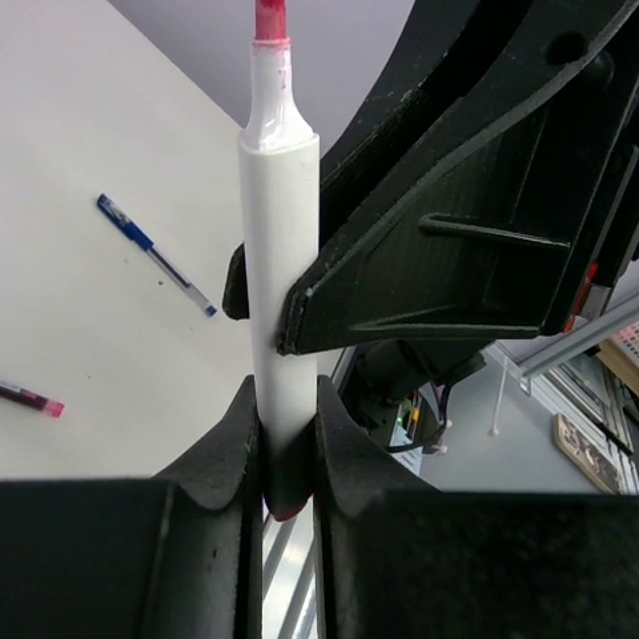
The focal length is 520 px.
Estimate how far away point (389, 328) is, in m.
0.11
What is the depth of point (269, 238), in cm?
8.2
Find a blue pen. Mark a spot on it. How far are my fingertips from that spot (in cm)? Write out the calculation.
Where the fingertips would meet: at (288, 387), depth ≈ 14.9 cm
Blue pen: at (109, 209), depth ≈ 47.0 cm
Forward = object depth − fingertip depth = 47.0 − 14.9 = 32.1 cm
Right of the fingertips ≈ -16.5 cm
Down from the fingertips ≈ -12.0 cm
Total distance = √(forward² + right² + down²) = √(32.1² + (-16.5)² + (-12.0)²) = 38.0 cm
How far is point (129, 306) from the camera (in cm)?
43.2
